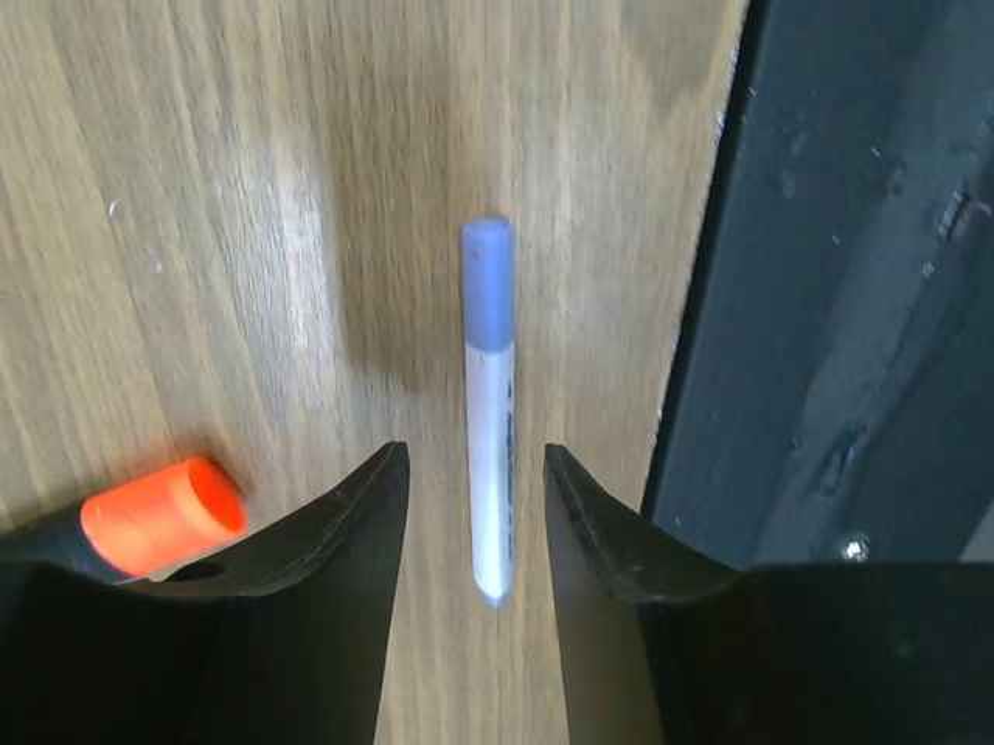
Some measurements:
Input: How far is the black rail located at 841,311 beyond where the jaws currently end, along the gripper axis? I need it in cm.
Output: Approx. 4 centimetres.
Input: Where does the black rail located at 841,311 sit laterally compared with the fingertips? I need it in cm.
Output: Around 10 centimetres right.
